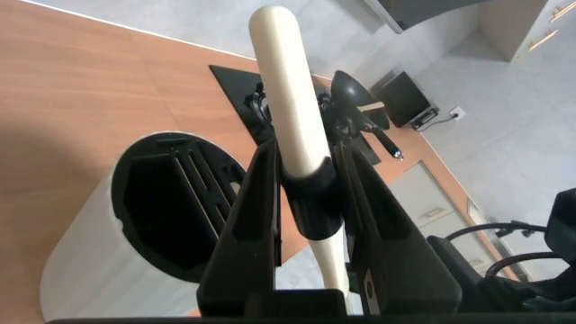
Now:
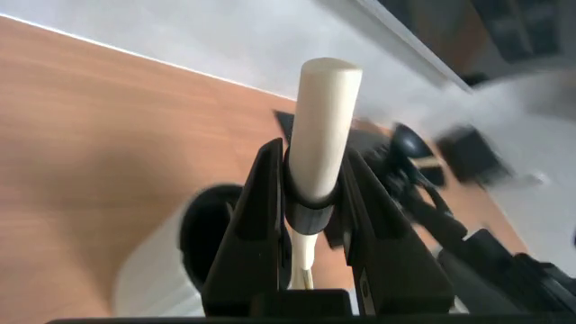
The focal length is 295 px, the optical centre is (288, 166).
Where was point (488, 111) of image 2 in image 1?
[414, 54]
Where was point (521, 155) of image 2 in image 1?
[444, 94]
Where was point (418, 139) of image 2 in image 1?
[358, 85]
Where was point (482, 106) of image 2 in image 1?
[410, 49]
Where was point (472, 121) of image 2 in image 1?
[401, 66]
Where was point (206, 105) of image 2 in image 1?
[127, 61]
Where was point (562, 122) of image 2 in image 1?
[474, 60]
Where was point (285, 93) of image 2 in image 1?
[217, 45]
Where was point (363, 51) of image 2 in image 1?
out of view
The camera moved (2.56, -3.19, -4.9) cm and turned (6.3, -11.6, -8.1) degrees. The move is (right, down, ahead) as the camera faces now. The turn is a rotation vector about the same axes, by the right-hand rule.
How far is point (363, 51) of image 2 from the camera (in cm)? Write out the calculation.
Same point in image 1: out of view, so can't triangulate
Depth by eye ≈ 89.3 cm
